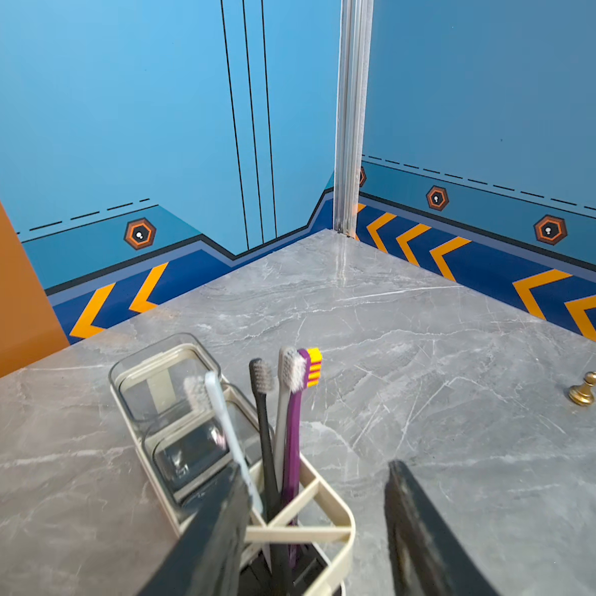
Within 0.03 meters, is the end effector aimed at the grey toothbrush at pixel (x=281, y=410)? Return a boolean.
false
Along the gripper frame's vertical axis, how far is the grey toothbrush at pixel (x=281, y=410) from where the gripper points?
down by 7.2 centimeters
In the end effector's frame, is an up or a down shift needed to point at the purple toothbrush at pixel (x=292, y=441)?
down
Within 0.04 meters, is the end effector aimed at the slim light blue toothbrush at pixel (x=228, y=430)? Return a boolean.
false
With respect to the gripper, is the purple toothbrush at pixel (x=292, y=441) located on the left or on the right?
left
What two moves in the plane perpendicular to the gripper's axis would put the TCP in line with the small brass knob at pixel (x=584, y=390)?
right by 31.4 centimeters, down by 19.5 centimeters
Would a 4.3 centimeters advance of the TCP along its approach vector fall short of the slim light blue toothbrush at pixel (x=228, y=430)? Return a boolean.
true
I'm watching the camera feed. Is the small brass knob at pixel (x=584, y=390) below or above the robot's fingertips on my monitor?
above
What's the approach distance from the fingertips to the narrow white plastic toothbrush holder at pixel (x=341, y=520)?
around 6.1 centimeters
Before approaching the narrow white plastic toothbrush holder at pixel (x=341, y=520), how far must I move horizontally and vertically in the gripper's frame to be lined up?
right by 1.4 centimeters, down by 12.2 centimeters
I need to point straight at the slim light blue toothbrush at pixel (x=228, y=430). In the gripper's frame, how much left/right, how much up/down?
left by 5.0 centimeters, down by 6.5 centimeters
